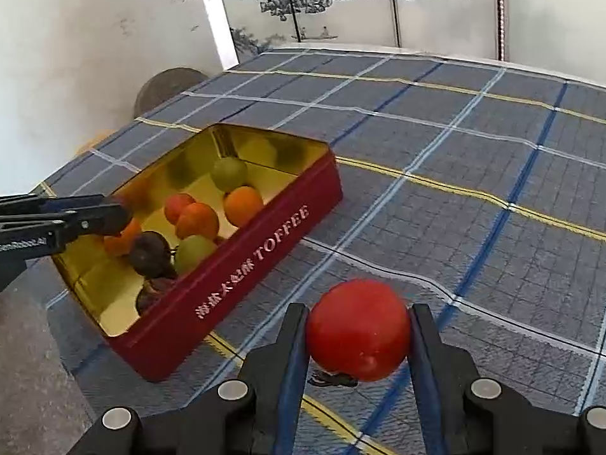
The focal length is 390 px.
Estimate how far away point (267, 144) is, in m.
0.381
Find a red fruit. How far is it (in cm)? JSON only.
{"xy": [357, 327], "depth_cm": 10.3}
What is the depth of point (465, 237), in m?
0.290
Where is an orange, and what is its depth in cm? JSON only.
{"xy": [244, 203], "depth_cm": 31.9}
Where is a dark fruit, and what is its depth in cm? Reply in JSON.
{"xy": [149, 255], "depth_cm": 29.1}
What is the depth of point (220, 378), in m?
0.222
